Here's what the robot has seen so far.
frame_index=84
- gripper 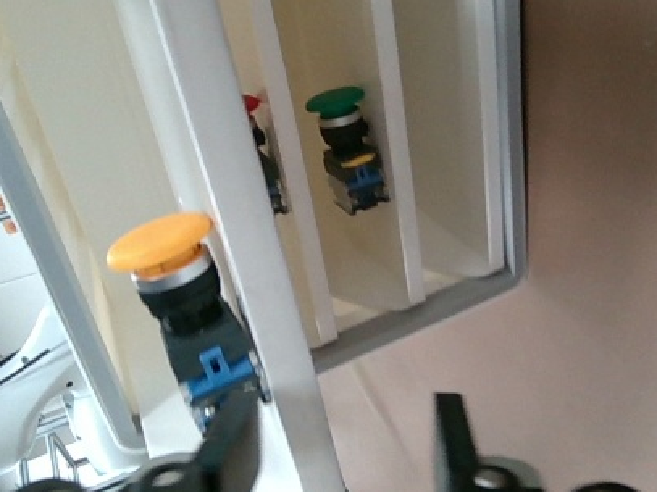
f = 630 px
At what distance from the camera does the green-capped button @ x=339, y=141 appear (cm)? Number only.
39.9
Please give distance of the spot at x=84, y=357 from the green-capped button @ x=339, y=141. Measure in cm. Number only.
19.3
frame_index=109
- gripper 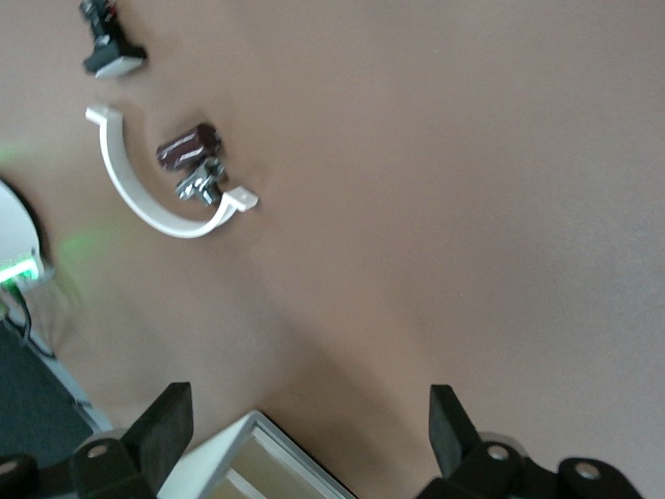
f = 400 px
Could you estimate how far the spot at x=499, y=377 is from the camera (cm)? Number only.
39.1
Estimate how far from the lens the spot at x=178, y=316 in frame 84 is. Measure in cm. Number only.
23.8
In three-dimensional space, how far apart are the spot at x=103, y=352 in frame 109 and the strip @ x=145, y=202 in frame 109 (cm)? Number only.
35.5
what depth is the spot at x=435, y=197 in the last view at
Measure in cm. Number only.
33.0
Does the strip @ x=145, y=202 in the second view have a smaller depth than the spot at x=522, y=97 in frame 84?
no
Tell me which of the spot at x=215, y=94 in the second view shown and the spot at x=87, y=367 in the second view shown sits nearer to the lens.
spot at x=215, y=94 in the second view shown
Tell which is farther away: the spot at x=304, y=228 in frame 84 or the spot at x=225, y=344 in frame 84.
spot at x=304, y=228 in frame 84
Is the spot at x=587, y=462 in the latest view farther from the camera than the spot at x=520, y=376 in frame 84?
no
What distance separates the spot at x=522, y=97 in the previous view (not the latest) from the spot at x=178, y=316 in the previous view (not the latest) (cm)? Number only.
25.8
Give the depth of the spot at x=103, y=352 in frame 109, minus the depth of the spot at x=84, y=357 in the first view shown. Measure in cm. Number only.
31.9
